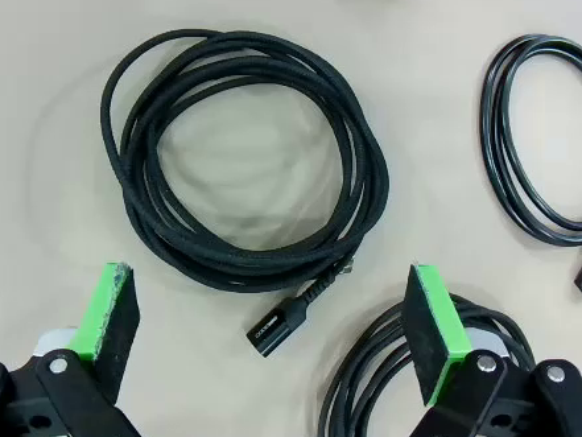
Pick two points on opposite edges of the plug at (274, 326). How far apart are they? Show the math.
True size ≈ 3.5 cm
Endpoints: (255, 346), (304, 299)
Size in the image = sqrt((304 - 255)^2 + (346 - 299)^2) = 68 px
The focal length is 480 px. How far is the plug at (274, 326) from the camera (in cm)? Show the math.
Depth = focal length * true size / size in the image = 480 * 3.5 / 68 = 24.7 cm
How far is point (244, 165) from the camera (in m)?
0.25
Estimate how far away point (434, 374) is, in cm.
10.7
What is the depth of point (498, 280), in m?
0.28
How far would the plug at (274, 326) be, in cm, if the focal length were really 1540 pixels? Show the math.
Depth = focal length * true size / size in the image = 1540 * 3.5 / 68 = 79.3 cm
